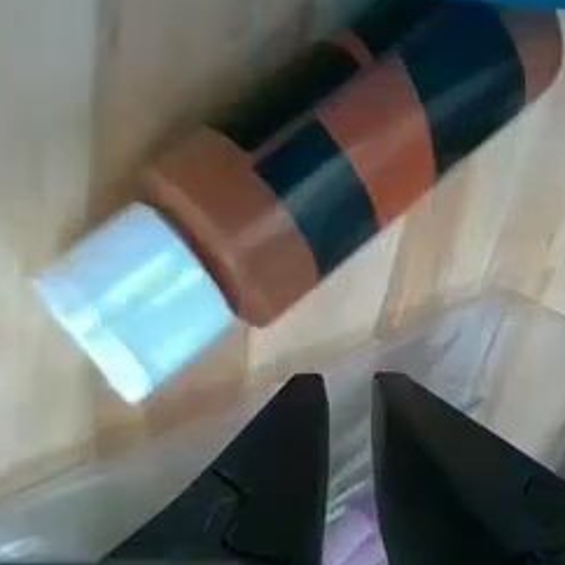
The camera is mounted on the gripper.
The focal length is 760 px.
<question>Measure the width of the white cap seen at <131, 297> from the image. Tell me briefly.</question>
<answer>2.2 centimetres wide.</answer>
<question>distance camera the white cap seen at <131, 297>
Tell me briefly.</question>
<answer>Approximately 11.6 centimetres.</answer>
